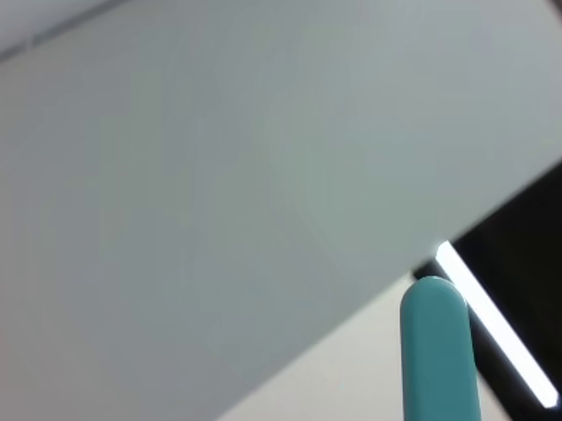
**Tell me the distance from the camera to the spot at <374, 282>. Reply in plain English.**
Roughly 33.5 inches from the viewpoint.

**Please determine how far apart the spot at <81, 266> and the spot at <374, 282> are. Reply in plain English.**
approx 11.1 inches

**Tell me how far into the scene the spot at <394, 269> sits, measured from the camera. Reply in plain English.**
33.8 inches.

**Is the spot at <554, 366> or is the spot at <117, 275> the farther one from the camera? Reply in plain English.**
The spot at <554, 366>.

